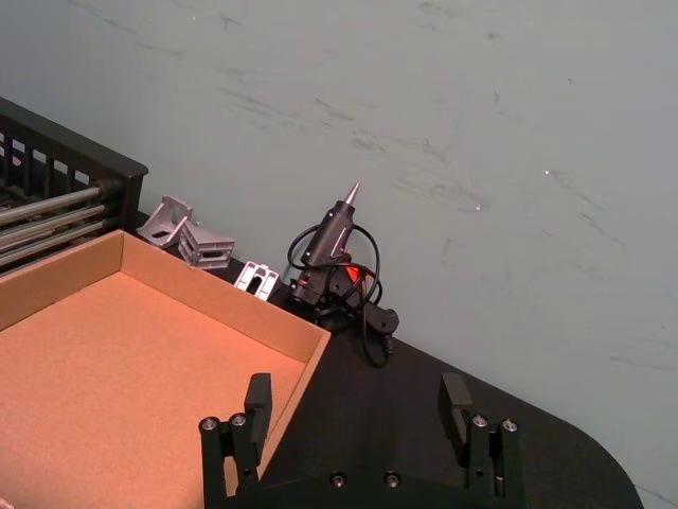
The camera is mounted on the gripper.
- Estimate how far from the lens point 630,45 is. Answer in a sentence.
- Point 630,45 lies at roughly 11.9 inches from the camera.
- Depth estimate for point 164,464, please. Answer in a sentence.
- Seen from the camera, point 164,464 lies at a depth of 9.3 inches.
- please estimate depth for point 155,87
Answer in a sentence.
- Point 155,87 has a depth from the camera of 16.6 inches.
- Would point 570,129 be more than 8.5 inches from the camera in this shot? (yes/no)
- Yes.
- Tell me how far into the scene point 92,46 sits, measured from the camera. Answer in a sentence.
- The distance from the camera to point 92,46 is 16.8 inches.
